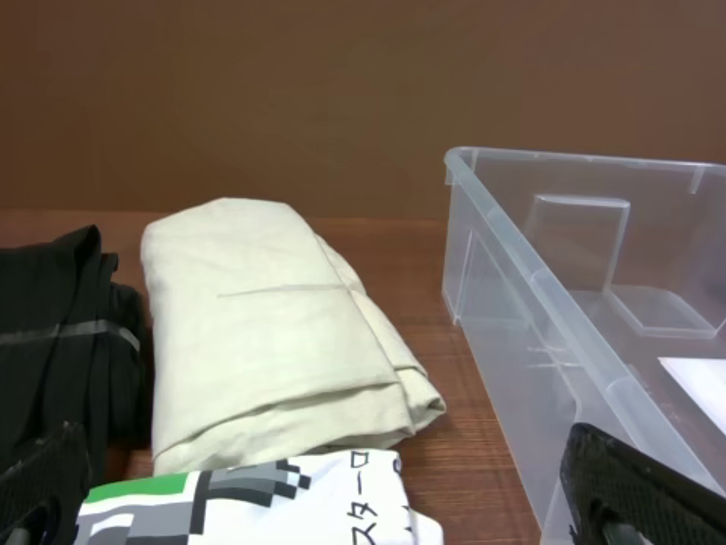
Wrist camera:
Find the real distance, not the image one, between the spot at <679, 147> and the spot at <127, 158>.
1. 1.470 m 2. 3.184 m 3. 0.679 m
3
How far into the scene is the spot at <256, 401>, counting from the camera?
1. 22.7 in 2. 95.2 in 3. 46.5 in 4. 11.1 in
4
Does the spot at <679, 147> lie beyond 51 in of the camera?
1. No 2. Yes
1
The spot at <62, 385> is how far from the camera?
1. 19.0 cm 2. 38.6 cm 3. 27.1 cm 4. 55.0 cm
3
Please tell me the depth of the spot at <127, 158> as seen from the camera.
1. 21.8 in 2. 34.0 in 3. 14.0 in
1
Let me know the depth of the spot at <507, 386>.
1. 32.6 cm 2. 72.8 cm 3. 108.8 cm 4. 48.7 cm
1
